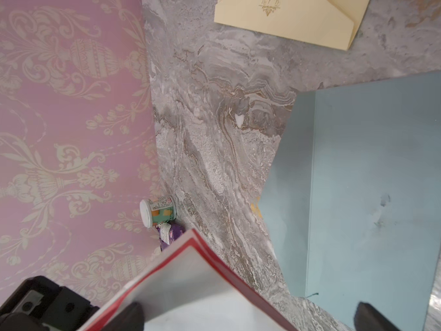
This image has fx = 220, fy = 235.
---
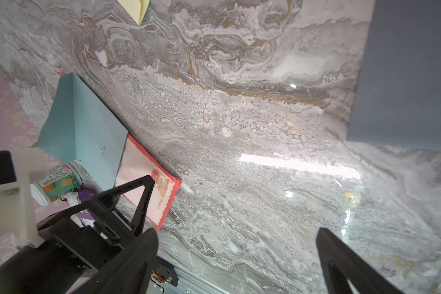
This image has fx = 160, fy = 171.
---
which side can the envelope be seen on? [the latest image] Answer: Left.
